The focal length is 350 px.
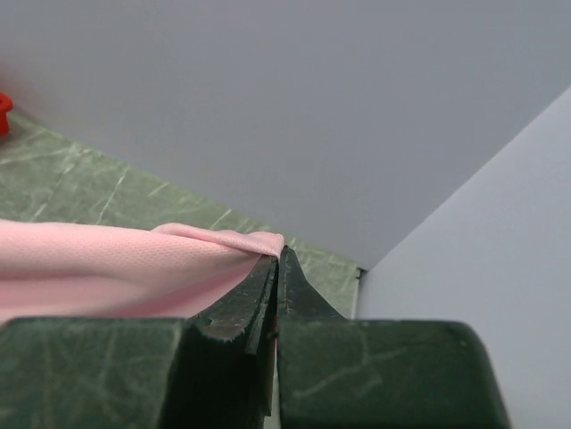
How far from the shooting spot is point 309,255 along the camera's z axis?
80.6cm

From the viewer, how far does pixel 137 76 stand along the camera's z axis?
614 mm

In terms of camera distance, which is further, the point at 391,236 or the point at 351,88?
the point at 391,236

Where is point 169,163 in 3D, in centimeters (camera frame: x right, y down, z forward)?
(-26.1, -10.6, 74.8)

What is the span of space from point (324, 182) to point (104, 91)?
44.8cm

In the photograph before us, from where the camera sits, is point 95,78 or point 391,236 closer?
point 95,78

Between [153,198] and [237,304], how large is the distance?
28.19 inches

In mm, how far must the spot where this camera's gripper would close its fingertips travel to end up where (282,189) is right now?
584

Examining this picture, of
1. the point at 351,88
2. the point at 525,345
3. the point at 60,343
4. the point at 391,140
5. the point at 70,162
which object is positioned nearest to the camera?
the point at 60,343

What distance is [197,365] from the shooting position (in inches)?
1.52

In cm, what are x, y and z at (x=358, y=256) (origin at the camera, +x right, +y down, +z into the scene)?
(15.4, 10.1, 82.4)

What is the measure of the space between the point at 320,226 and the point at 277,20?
427 mm

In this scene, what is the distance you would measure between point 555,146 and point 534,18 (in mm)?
159

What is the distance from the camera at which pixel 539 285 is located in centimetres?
38.6

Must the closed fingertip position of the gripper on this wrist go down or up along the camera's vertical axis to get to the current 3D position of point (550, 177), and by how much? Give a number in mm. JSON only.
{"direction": "up", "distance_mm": 62}

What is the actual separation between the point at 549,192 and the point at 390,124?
0.798ft

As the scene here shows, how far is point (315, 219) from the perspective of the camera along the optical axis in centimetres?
77.1

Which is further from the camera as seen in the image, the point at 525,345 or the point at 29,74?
the point at 29,74

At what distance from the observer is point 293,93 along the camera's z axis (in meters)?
0.571

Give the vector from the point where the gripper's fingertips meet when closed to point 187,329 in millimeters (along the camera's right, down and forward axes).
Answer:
(-5, -7, -114)

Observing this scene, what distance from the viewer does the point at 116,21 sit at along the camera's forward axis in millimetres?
550

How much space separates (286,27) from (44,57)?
0.460 meters

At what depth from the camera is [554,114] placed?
1.552 feet

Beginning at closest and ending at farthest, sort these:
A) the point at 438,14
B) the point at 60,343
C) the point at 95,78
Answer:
the point at 60,343
the point at 438,14
the point at 95,78

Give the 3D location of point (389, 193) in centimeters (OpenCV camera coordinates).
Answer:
(18.6, -3.7, 67.2)

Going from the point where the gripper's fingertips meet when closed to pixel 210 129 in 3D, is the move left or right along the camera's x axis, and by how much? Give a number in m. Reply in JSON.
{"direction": "left", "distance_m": 0.150}

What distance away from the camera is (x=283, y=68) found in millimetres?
545
